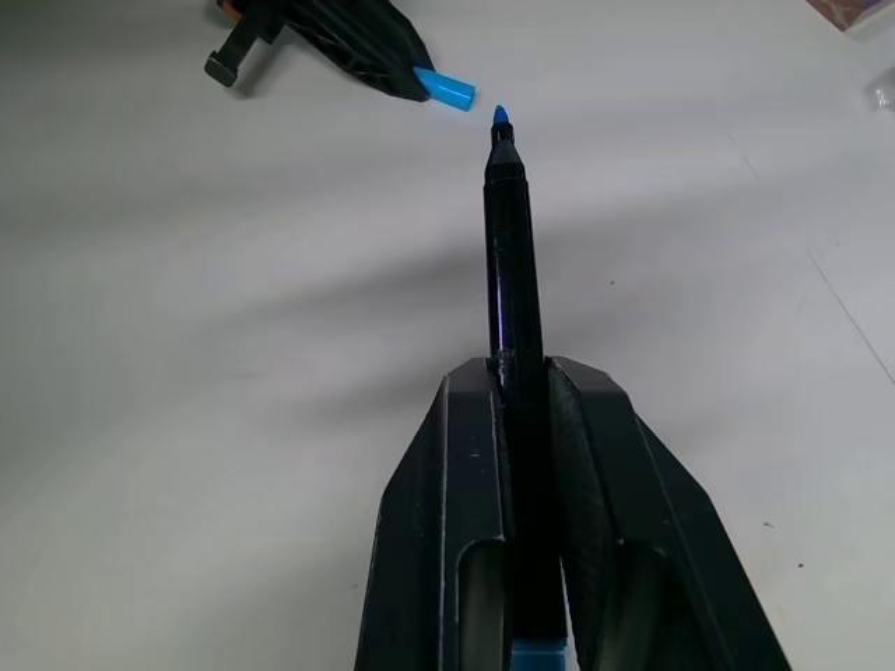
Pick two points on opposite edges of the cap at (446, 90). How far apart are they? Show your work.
True span ≈ 2.7 cm
Edge pixels: (422, 81), (473, 100)
Span in the image = sqrt((473 - 422)^2 + (100 - 81)^2) = 54 px
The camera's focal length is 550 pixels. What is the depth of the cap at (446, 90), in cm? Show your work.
Depth = focal length * true span / span in the image = 550 * 2.7 / 54 = 27.5 cm
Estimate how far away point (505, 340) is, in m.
0.10
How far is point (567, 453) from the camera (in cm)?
7.7
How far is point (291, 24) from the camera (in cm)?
26.3
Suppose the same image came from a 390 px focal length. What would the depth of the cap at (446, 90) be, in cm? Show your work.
Depth = focal length * true span / span in the image = 390 * 2.7 / 54 = 19.5 cm
